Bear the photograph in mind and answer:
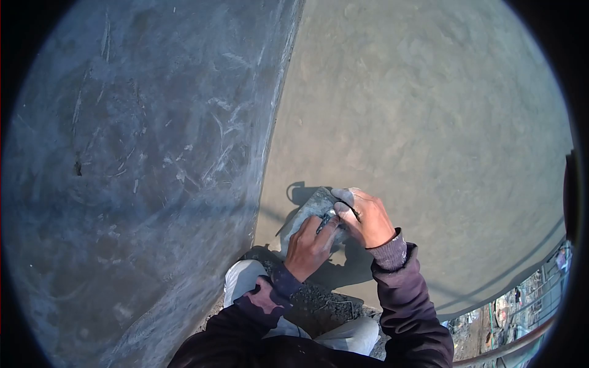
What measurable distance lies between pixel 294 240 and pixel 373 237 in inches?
5.38

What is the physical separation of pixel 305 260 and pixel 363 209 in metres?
0.128

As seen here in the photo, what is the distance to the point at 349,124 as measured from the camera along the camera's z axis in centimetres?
33.6

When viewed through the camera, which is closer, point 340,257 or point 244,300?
point 244,300

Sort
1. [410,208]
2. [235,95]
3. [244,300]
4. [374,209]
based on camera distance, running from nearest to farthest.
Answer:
[235,95] → [374,209] → [244,300] → [410,208]

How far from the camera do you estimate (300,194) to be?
1.685ft

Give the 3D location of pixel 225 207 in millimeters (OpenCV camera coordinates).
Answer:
(-140, 20, 391)

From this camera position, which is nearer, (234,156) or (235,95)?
(235,95)

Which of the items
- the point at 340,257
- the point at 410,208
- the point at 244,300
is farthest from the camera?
the point at 340,257

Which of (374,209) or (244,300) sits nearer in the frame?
(374,209)

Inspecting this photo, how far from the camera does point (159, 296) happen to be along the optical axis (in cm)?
26.9

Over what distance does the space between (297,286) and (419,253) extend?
15.11 inches

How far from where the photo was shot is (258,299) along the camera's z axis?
302mm

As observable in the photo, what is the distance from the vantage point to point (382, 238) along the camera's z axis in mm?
252

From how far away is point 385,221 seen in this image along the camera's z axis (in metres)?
0.260

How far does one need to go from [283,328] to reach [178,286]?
1.094 ft

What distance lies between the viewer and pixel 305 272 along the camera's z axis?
31.8 centimetres

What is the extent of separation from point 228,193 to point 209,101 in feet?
0.705

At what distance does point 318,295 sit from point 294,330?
377 mm

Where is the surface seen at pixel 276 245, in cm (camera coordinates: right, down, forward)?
(-3.9, 13.0, 50.7)

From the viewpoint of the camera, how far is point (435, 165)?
0.289m

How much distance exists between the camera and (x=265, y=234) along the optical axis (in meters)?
0.773

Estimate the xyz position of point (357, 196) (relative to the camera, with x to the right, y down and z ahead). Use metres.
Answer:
(0.106, -0.003, 0.282)
